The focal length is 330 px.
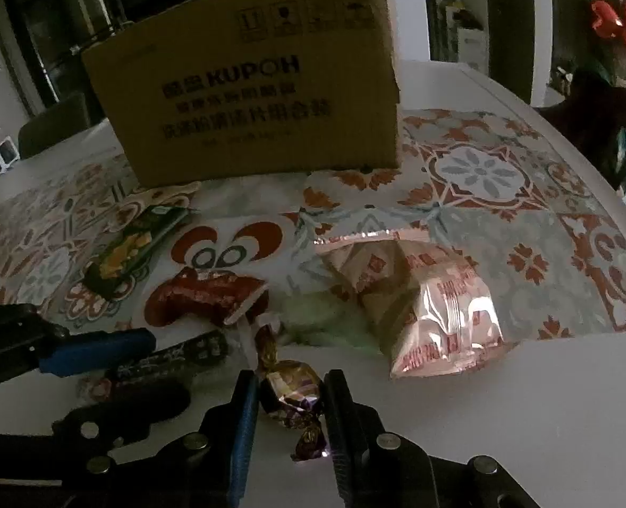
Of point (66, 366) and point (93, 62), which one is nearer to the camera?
point (66, 366)

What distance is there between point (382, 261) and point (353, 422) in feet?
0.21

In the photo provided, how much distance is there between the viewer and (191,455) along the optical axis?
0.211 feet

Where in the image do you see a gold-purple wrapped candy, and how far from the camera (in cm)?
(292,393), 10.5 cm

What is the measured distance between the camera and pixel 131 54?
0.587ft

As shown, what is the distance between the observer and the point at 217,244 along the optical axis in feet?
0.66

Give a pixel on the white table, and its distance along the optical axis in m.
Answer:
[551,430], 0.093 m

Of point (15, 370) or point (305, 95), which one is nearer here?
point (15, 370)

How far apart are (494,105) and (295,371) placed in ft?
1.29

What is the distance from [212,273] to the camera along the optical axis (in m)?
0.18

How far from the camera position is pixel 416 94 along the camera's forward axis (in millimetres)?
368

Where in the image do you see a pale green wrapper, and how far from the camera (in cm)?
[323,324], 14.0 cm

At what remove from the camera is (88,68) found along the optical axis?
0.18 metres

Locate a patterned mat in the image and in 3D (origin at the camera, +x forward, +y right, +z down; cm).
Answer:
[498, 175], at (21.9, 14.3, -6.3)

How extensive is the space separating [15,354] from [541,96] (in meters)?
2.78

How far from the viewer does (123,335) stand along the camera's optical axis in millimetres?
131

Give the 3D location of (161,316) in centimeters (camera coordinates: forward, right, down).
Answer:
(16.4, -8.3, 3.3)

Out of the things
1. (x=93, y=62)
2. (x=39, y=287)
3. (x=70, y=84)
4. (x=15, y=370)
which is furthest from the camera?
(x=70, y=84)

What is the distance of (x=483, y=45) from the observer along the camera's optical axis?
8.000 ft

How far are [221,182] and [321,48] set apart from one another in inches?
5.34

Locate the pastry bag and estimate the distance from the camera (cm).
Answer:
(419, 298), 10.7 cm

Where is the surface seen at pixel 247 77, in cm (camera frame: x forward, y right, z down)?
(19.4, -4.1, -12.0)
